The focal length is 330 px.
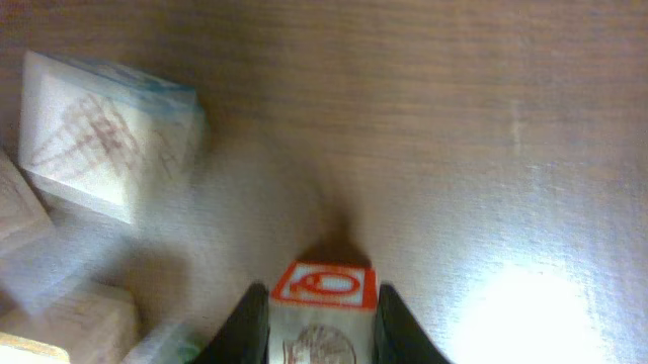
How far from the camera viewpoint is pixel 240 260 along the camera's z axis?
0.12 m

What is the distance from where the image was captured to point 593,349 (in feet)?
0.36

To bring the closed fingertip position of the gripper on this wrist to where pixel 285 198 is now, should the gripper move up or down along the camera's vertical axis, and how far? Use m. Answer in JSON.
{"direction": "up", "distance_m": 0.029}

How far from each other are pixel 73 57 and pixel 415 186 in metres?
0.12

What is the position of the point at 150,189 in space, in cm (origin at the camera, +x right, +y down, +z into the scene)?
(-4.6, 0.2, 8.8)

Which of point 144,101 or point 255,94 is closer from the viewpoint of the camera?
point 144,101

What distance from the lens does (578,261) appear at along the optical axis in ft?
0.34

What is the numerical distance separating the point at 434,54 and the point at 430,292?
0.253 feet

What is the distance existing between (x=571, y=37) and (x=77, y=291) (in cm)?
18.8

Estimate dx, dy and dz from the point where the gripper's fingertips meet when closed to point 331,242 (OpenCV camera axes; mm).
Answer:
(4, -14, 17)

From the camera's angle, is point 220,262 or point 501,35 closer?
point 501,35

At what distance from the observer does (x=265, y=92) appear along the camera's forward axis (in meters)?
0.10

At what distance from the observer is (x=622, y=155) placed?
0.10 metres

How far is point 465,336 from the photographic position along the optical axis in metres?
0.11

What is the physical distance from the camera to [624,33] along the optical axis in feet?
0.29

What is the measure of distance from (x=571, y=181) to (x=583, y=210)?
0.01 m

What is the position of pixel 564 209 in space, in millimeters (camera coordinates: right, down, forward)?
(75, 9, 100)

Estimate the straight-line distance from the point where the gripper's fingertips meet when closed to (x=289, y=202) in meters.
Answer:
0.03

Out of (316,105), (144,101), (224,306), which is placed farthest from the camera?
(224,306)

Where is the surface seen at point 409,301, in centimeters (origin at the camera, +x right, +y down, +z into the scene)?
(3.1, 4.2, 11.3)

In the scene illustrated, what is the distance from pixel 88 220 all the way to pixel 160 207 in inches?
1.19

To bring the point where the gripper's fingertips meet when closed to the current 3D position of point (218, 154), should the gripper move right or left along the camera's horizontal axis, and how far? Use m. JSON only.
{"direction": "left", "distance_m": 0.034}

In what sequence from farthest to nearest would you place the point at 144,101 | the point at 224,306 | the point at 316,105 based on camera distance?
the point at 224,306 > the point at 316,105 > the point at 144,101

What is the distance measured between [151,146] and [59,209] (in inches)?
2.79

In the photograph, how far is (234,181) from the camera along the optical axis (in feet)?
0.36

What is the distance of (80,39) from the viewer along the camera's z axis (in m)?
0.11
